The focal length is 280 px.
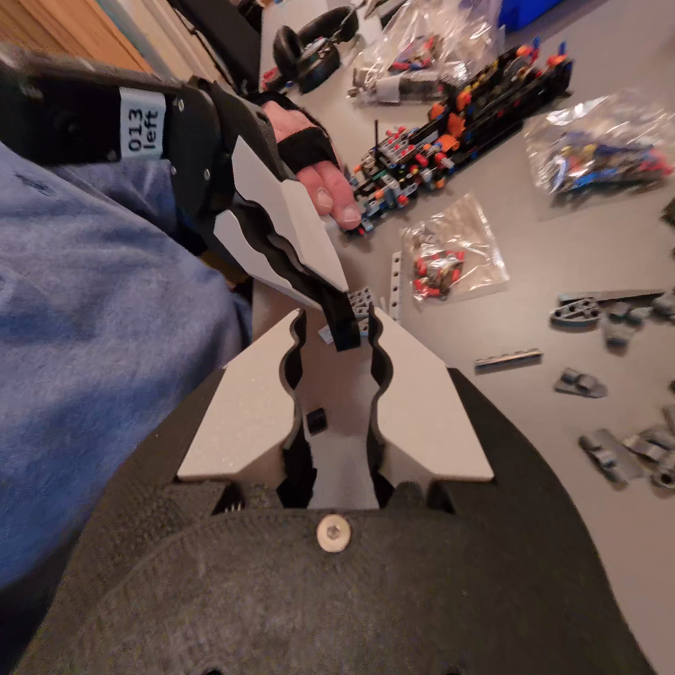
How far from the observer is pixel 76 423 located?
200 millimetres

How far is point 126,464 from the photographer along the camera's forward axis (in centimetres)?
6.4

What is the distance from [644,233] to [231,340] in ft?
1.15

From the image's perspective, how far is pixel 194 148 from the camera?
176 millimetres

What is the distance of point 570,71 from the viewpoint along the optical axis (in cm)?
25.6

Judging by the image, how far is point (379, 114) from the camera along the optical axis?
0.41 meters

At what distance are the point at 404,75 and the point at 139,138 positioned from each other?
0.36m

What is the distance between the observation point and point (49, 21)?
39.6 centimetres

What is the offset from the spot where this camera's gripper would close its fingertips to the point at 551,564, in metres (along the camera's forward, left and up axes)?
(-0.103, -0.037, -0.054)

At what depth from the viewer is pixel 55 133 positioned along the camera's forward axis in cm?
13.6

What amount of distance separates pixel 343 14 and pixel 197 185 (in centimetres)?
69.0

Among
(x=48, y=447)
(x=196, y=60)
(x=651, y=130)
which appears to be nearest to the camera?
(x=48, y=447)

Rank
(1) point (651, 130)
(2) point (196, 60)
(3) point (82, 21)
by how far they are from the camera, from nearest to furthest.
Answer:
(1) point (651, 130) → (3) point (82, 21) → (2) point (196, 60)

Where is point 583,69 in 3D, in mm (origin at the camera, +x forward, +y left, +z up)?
(269, -234, 255)

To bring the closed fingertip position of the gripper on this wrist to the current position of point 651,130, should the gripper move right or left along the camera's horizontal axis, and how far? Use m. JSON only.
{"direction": "right", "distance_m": 0.231}

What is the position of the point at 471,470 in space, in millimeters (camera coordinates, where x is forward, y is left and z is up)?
(64, -30, -30)

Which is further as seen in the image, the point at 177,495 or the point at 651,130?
the point at 651,130

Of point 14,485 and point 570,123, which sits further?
point 570,123

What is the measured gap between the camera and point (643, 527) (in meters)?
0.14

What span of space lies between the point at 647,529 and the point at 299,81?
75.4 cm

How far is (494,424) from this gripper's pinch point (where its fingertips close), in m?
0.10

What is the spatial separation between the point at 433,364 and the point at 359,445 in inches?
5.56

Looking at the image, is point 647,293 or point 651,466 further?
point 647,293

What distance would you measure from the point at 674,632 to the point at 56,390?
36.1 centimetres

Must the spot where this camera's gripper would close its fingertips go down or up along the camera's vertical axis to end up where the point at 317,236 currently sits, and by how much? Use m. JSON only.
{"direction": "up", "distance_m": 0.039}

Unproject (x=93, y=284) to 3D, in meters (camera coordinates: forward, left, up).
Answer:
(0.241, 0.208, 0.045)

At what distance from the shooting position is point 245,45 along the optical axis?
88.7cm
